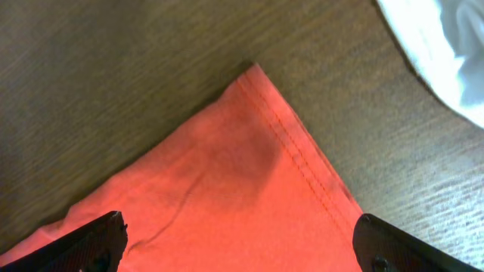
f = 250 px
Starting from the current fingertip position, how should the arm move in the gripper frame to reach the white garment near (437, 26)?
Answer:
right 0.098 m, up 0.070 m, forward 0.061 m
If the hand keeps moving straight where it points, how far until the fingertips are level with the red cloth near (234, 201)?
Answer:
around 0.054 m
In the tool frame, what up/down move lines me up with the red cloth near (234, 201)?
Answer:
down 0.033 m
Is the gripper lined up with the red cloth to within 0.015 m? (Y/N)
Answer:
N
